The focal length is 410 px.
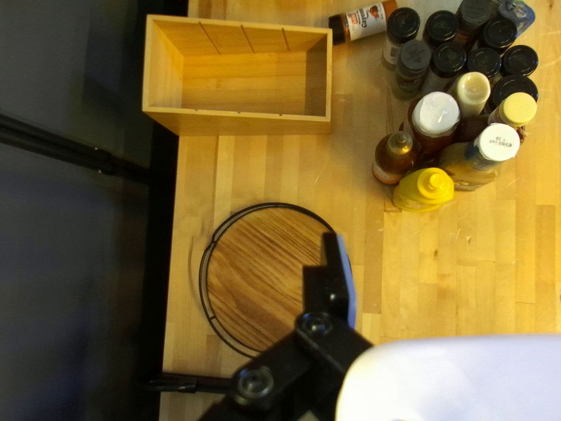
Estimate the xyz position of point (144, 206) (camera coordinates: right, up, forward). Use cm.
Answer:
(-29.8, 1.0, 90.4)

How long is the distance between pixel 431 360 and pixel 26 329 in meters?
0.673

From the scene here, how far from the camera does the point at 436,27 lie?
1.829 feet

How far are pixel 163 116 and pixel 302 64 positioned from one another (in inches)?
9.70

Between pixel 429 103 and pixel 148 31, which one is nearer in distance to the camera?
pixel 429 103

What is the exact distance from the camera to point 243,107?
70.1 cm

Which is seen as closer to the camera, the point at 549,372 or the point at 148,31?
the point at 549,372

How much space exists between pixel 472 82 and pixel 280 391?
53.2 centimetres

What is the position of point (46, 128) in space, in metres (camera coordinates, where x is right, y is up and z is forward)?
(-0.368, 0.129, 0.654)

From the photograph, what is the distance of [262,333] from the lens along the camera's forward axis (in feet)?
2.101

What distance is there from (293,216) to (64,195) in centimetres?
37.8

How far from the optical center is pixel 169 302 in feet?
2.286

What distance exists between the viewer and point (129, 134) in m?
0.863

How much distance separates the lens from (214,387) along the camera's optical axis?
0.650 meters

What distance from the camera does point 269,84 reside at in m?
0.697

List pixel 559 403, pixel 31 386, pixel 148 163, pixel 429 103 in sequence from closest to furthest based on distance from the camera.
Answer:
pixel 559 403 < pixel 429 103 < pixel 31 386 < pixel 148 163

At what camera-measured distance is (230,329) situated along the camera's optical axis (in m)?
0.649

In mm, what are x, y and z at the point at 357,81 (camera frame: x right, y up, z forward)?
(129, 215, 682)

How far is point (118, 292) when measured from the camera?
0.813 m

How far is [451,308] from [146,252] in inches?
24.99

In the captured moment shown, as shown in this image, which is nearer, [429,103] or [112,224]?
[429,103]

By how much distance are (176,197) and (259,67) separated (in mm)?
265

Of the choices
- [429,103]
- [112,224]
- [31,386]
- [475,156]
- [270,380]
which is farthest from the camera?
[112,224]
